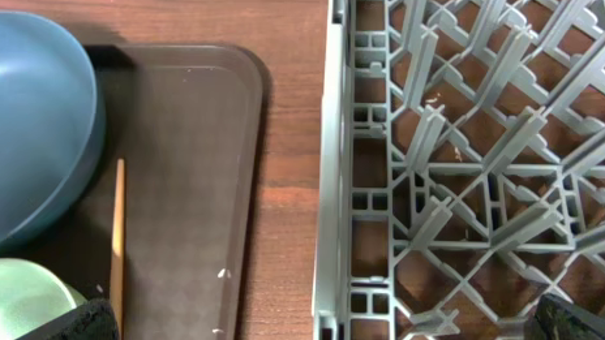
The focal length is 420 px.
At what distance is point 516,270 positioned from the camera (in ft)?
0.88

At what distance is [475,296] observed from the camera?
25.7 cm

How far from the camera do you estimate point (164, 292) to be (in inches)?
11.50

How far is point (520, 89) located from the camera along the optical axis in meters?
0.32

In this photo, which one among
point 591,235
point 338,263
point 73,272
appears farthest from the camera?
point 73,272

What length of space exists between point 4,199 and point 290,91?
0.24m

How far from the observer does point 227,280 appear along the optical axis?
290 mm

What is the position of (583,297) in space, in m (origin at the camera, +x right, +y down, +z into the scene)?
(0.179, 0.082, 0.261)

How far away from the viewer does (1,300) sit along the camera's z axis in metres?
0.28

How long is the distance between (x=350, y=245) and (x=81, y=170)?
18.8 cm

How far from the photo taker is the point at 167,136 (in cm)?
33.9

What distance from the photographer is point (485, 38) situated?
316mm

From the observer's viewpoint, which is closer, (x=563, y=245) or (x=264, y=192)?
(x=563, y=245)

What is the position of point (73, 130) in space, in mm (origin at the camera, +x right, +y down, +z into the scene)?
(-185, -31, 347)

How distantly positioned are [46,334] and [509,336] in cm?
25.4

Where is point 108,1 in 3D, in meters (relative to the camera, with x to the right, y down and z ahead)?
(-0.181, -0.157, 0.402)

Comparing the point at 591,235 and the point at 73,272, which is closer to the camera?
the point at 591,235

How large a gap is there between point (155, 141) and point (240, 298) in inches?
5.58

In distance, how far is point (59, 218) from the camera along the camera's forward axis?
314 mm

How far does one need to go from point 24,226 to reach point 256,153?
0.16 metres

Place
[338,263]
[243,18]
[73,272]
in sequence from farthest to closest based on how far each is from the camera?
[243,18], [73,272], [338,263]

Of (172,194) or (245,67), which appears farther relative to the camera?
(245,67)

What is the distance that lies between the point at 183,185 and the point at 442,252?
193 millimetres
